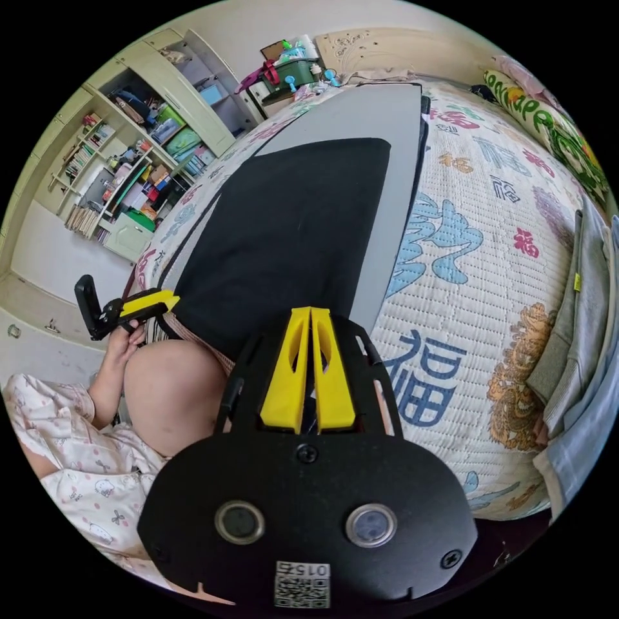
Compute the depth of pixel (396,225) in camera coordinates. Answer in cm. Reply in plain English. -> Pixel (396,225) sits 19.6 cm from the camera.
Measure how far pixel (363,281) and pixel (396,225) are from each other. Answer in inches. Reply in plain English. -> Measured in 3D, the distance from pixel (363,281) to pixel (396,225) is 3.4 in.
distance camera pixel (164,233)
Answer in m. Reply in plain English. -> The distance between the lens and pixel (164,233) is 0.542 m.
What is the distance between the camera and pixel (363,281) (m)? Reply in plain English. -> The z-distance from the camera to pixel (363,281) is 0.196 m.
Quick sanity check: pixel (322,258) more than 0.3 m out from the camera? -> No
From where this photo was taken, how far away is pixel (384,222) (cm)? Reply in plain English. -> The camera sees pixel (384,222) at a depth of 20.2 cm.
